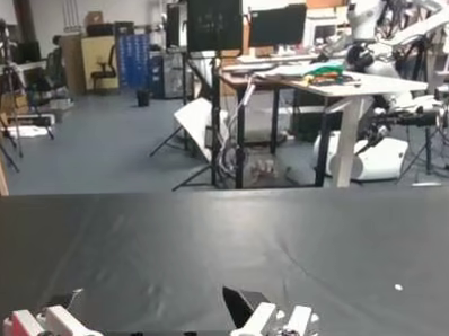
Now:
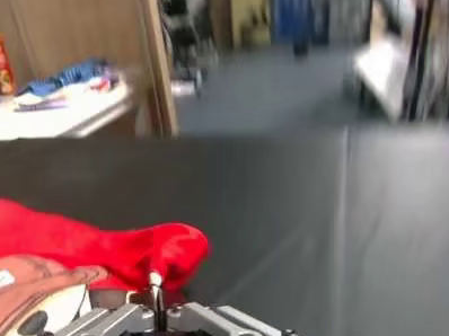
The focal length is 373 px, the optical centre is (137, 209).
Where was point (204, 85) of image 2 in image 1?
[57, 129]
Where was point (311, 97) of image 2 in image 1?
[149, 142]
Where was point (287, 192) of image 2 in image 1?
[36, 248]
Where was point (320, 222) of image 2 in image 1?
[47, 271]
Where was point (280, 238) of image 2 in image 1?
[15, 286]
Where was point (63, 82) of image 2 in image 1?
out of view
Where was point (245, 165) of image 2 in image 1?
[17, 226]
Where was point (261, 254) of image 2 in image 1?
out of view
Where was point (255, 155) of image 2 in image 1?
[28, 217]
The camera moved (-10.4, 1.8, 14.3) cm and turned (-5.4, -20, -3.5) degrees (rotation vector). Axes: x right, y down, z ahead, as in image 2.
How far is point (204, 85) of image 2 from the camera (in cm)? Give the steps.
Same point in image 1: (57, 129)
Lens distortion: small
Corrected for the turn = (57, 129) rotated by (5.4, 20, 3.5) degrees = (195, 91)
Parallax in x = 195 - 204 = -9 px, too small to triangulate
Depth ~ 456.7 cm
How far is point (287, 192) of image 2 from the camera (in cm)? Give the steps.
Same point in image 1: (36, 248)
Lens distortion: small
Corrected for the turn = (36, 248) rotated by (5.4, 20, 3.5) degrees = (168, 210)
Parallax in x = 168 - 287 = -119 px
Pixels from centre = 168 - 137 = 31 px
Depth = (focal length * move right - pixels from centre * move ahead) / parallax = (373 * (-10.4) - 31 * 14.3) / (-119) = (-3879.2 - 443.3) / (-119) = -4322.5 / (-119) = 36.3 cm
